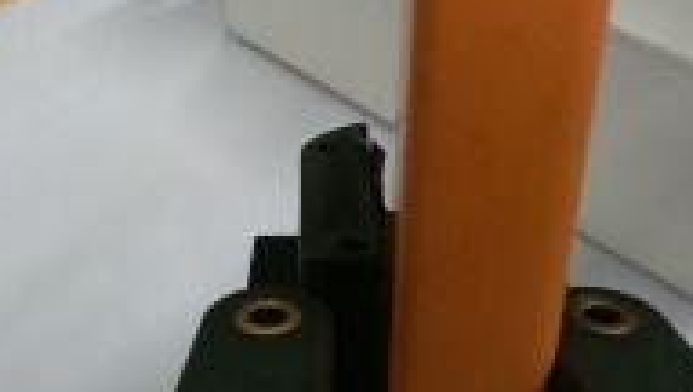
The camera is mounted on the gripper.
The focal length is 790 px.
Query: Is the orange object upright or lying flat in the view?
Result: It appears upright in the view.
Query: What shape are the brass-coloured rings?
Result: They are round, with dark holes in the middle.
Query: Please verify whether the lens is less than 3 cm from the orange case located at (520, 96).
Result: no
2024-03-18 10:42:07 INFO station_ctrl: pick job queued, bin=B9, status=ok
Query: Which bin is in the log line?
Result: The log line gives the bin as B9.
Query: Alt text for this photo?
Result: Orange bar between black gripper parts
